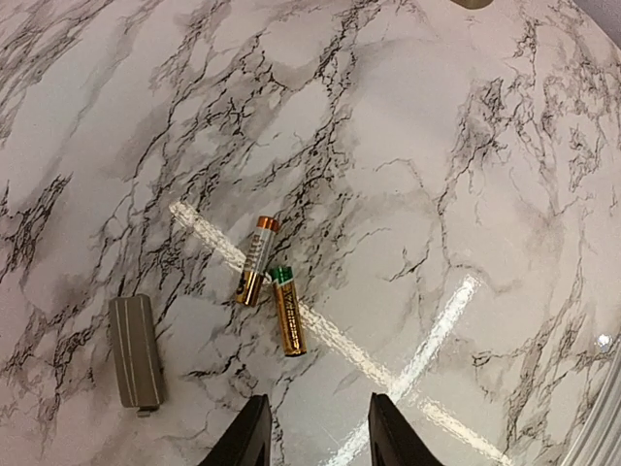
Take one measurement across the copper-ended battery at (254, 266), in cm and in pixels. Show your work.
Actual span ≈ 4.3 cm
Edge pixels: (244, 304), (269, 217)
Span in the image = √((269 - 244)² + (304 - 217)²) = 91 px
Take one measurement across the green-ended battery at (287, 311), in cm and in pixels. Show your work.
Actual span ≈ 4.3 cm
Edge pixels: (279, 266), (296, 355)
Span in the image = √((296 - 279)² + (355 - 266)²) = 91 px
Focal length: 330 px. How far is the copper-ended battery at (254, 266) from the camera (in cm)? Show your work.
Distance = focal length · actual span / span in the image = 330 · 4.3 / 91 = 15.6 cm
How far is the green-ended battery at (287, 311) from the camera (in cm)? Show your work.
Distance = focal length · actual span / span in the image = 330 · 4.3 / 91 = 15.6 cm
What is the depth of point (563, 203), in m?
0.191
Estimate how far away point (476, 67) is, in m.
0.204
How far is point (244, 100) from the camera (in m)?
0.175
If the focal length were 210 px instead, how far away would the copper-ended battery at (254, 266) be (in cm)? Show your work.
Distance = focal length · actual span / span in the image = 210 · 4.3 / 91 = 9.9 cm
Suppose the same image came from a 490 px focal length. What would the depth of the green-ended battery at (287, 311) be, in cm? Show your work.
Distance = focal length · actual span / span in the image = 490 · 4.3 / 91 = 23.2 cm
